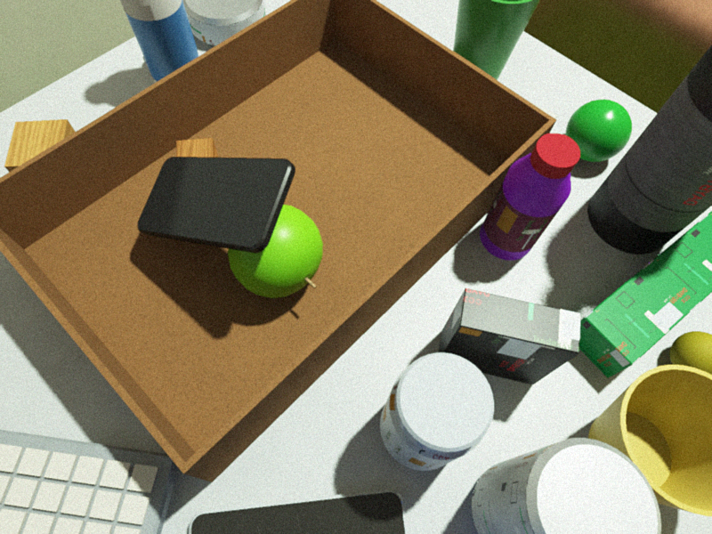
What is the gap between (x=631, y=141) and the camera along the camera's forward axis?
0.51 m

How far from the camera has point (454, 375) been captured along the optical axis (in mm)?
296

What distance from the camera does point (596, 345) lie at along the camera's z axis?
0.39m

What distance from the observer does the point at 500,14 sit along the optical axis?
0.45m

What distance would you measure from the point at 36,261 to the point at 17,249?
37 mm

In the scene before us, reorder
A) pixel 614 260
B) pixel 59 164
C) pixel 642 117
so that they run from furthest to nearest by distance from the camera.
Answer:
pixel 642 117 → pixel 614 260 → pixel 59 164

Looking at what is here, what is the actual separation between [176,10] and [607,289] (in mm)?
445

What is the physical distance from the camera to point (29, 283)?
0.34 m

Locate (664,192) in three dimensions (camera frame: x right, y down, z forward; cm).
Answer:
(23.1, -5.6, 38.0)

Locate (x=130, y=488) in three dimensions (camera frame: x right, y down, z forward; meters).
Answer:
(-0.150, 0.147, 0.338)

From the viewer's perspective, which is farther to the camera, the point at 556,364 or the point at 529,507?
the point at 556,364

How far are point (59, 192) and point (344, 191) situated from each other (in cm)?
24.0

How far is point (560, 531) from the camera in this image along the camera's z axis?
24.1 centimetres

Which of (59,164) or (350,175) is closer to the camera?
(59,164)

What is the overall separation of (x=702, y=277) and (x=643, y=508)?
230 mm

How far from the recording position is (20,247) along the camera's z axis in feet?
1.36

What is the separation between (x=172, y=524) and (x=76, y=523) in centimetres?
5.9

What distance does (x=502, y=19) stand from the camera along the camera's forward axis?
45.3cm

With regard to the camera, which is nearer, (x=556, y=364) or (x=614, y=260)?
(x=556, y=364)

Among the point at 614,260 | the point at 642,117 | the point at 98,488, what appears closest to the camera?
the point at 98,488

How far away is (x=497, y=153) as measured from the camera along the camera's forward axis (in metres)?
0.49

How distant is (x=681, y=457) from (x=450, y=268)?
216 millimetres

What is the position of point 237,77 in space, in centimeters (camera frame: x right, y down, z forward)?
(-11.3, -18.0, 48.3)
